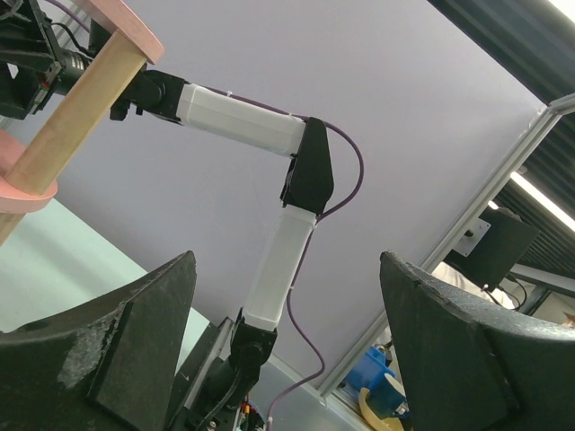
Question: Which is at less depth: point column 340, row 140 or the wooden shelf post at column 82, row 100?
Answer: the wooden shelf post at column 82, row 100

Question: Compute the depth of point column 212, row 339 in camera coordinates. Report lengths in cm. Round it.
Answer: 75 cm

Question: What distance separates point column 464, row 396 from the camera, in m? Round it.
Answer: 0.08 m

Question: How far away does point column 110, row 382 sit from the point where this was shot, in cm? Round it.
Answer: 8 cm

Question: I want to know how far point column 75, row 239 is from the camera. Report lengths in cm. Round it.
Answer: 70 cm

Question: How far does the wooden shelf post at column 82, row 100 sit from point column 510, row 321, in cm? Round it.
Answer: 32 cm

